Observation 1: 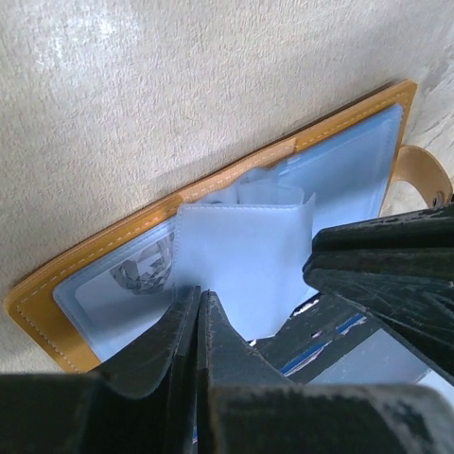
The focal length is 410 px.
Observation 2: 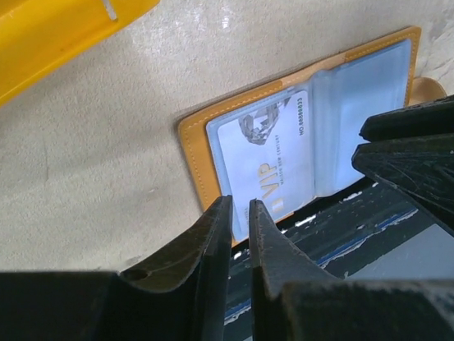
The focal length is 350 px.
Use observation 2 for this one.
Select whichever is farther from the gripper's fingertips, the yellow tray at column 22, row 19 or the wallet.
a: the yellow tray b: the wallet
a
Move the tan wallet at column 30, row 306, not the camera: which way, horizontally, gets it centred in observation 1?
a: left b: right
b
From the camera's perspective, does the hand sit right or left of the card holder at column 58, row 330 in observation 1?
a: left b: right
b
